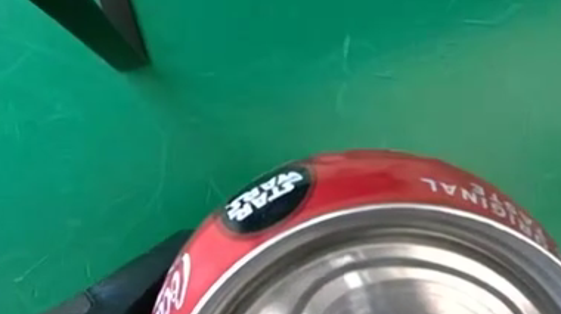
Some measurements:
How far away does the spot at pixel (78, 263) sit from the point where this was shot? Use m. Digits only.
0.173
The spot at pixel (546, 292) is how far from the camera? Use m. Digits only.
0.060
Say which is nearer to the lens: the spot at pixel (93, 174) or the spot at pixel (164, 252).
spot at pixel (164, 252)
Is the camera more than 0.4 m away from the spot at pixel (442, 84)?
nope
